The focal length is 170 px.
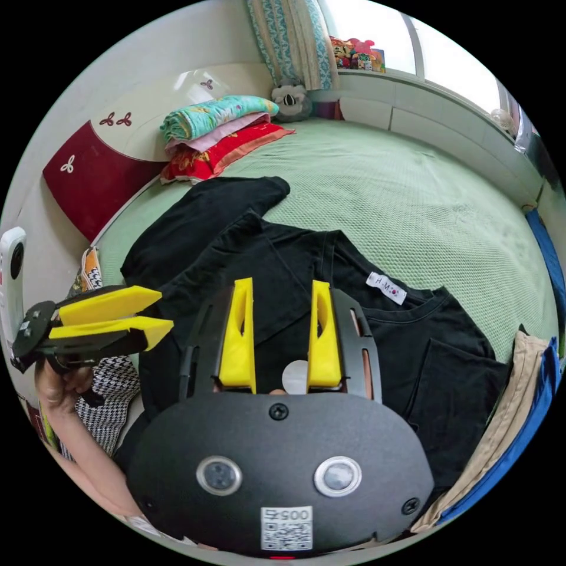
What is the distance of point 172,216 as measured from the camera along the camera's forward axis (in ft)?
1.016

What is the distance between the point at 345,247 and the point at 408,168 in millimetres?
480

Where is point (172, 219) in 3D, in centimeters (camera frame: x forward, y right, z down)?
(30.7, -25.7, -15.6)

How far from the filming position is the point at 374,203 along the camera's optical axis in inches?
11.03

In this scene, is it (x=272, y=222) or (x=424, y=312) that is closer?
(x=424, y=312)

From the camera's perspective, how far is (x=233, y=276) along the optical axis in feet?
0.791

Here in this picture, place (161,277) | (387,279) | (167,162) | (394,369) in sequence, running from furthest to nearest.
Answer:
(167,162) > (161,277) > (387,279) > (394,369)

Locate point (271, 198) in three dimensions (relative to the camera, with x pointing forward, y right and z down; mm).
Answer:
(293, -27, -171)

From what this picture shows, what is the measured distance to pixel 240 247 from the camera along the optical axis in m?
0.255

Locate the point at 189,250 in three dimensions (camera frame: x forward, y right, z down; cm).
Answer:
(25.7, -16.7, -6.6)

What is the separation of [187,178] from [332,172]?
0.548 meters

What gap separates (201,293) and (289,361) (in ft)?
0.512

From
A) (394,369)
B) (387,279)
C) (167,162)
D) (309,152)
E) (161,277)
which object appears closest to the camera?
(394,369)

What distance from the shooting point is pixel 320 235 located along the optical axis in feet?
0.790

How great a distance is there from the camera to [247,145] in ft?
1.794

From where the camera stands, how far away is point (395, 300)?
19.3cm

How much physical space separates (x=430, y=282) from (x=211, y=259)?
33.5 cm

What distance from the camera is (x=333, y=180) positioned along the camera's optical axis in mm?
340

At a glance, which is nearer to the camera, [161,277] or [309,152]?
[161,277]

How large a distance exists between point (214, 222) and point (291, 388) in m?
0.288

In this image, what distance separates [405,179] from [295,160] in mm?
343

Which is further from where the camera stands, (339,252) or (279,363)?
(339,252)

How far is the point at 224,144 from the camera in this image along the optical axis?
1.612 feet
